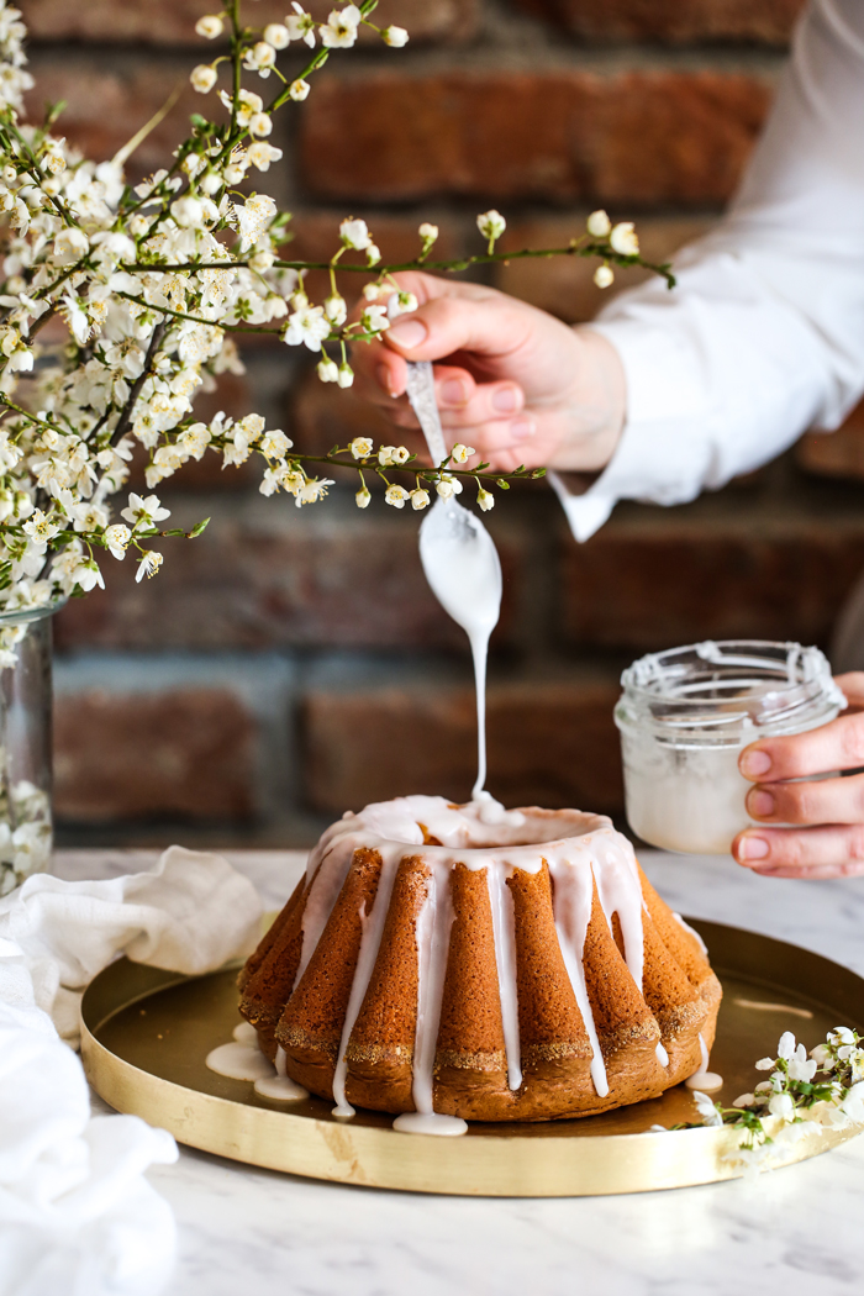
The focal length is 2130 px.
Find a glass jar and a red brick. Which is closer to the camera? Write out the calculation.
Glass jar: pixel (711, 732), depth ~ 88.0 cm
Red brick: pixel (530, 136), depth ~ 126.5 cm
Compare the depths: 88.0 < 126.5
Closer to the camera: glass jar
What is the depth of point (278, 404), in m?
1.288
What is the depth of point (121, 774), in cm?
134.0
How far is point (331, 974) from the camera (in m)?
0.774
